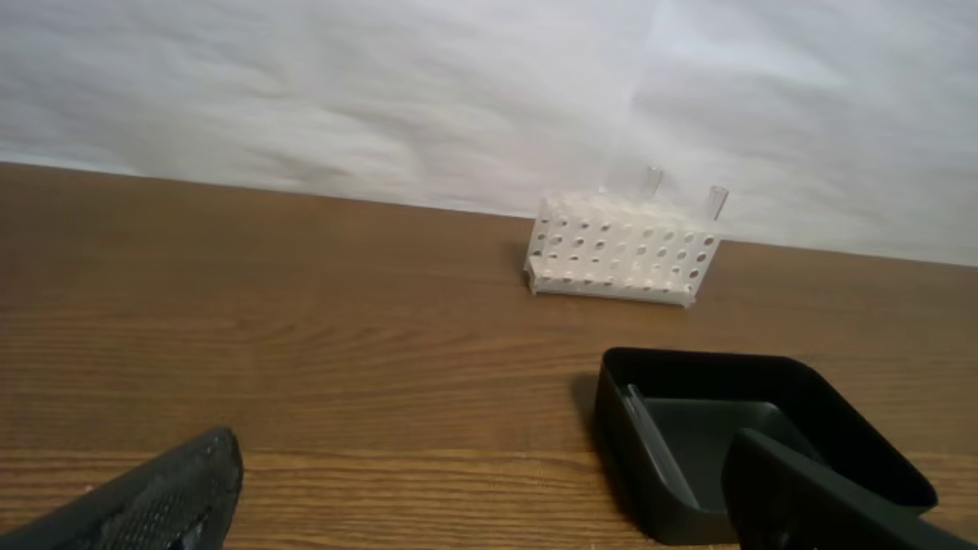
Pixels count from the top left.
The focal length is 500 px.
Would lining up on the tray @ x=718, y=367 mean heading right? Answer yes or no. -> Yes
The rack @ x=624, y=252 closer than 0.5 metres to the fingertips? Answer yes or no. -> Yes
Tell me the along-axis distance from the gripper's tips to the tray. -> About 0.244 metres.
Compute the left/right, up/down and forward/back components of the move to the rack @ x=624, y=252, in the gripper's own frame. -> Right by 0.132 metres; down by 0.122 metres; forward by 0.383 metres.
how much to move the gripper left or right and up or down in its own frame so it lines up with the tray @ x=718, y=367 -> Right by 0.178 metres; down by 0.157 metres.
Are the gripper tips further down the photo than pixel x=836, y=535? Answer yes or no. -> No.
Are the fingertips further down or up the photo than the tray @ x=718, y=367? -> Down.
